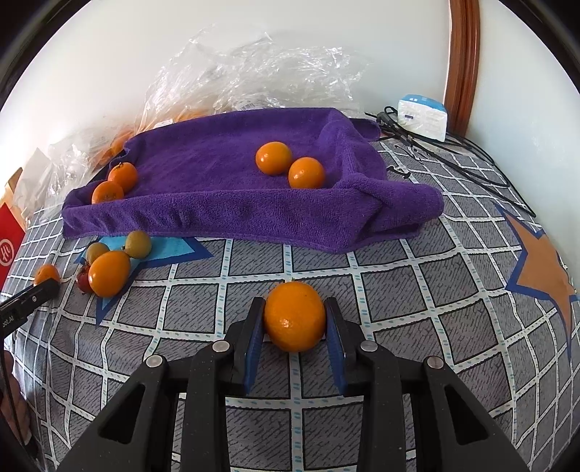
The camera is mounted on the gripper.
Camera distance of the spot at [416, 233] (centimeters)?
=> 15 cm.
What's farther from the viewpoint: the spot at [189, 131] or the spot at [368, 424]?
=> The spot at [189, 131].
Can you estimate how far the spot at [231, 60] is from the spot at [368, 424] (centimeters)?
=> 49 cm.
Quick one: depth of the spot at [231, 60] (centimeters)?
=> 30 cm.
Between the spot at [131, 244] and the spot at [390, 345], which is at greater depth?
=> The spot at [131, 244].
Based on this photo, what's the distance between the spot at [416, 233] and the spot at [300, 386] (centimeters)?
=> 13 cm.
